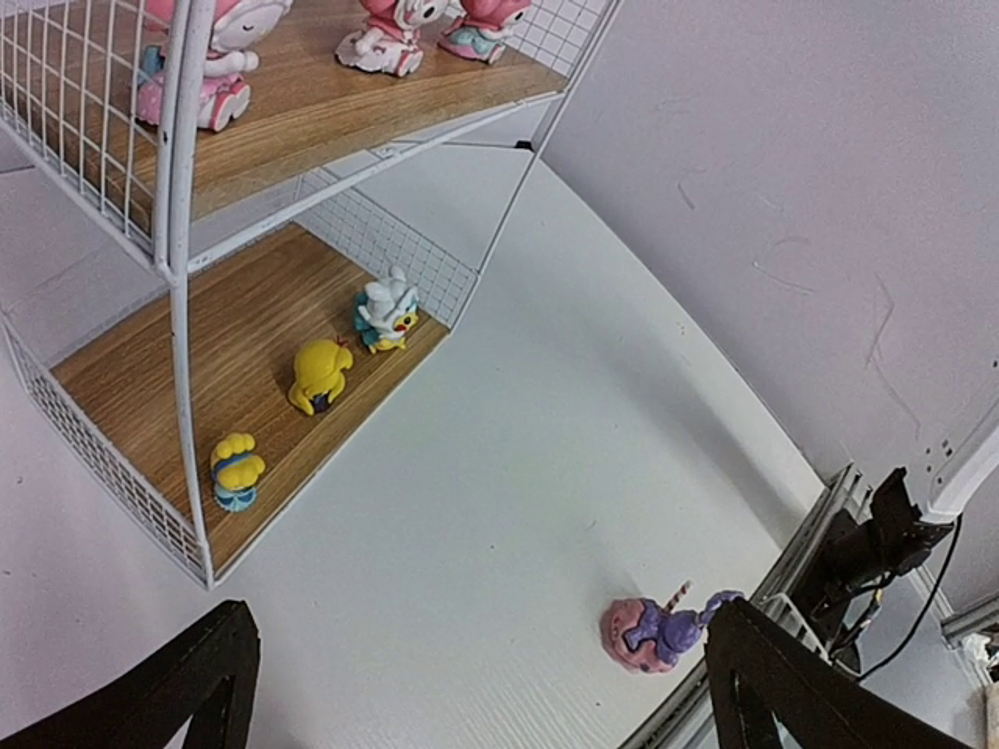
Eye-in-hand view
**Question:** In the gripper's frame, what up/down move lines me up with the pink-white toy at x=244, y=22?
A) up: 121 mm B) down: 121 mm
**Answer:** A

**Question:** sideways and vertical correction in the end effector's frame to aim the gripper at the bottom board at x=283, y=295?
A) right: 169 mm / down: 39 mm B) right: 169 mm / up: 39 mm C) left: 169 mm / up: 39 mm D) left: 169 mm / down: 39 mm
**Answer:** D

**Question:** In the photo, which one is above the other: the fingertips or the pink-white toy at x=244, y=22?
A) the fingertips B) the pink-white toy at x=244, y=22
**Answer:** B

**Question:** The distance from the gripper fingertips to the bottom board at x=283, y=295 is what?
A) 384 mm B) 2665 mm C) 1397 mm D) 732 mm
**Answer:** A

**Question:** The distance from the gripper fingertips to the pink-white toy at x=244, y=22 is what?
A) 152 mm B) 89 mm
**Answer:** A

